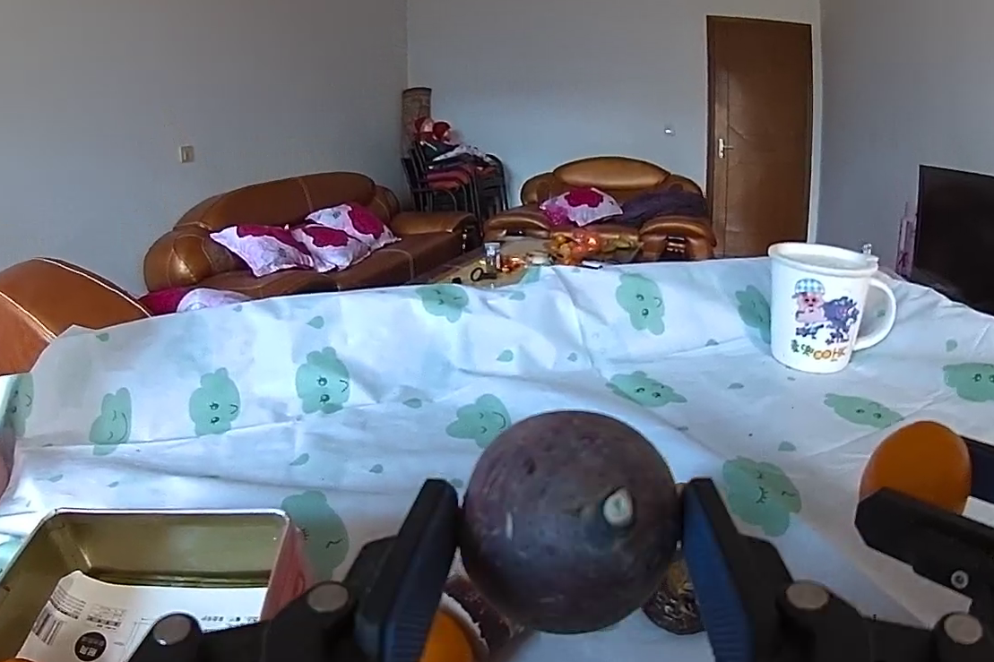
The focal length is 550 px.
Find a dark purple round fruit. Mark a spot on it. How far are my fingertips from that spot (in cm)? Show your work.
Where the fingertips would meet: pixel (567, 496), depth ≈ 13.1 cm
Dark purple round fruit: pixel (570, 520), depth ≈ 9.8 cm
Ahead = object depth − fingertip depth = 9.8 − 13.1 = -3.3 cm
Right of the fingertips ≈ 0.1 cm
Down from the fingertips ≈ -0.4 cm
Total distance = √(ahead² + right² + down²) = √((-3.3)² + 0.1² + (-0.4)²) = 3.3 cm
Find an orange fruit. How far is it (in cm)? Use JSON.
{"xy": [915, 468], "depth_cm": 13.3}
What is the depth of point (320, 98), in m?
3.26
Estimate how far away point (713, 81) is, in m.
3.91
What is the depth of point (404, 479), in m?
0.30
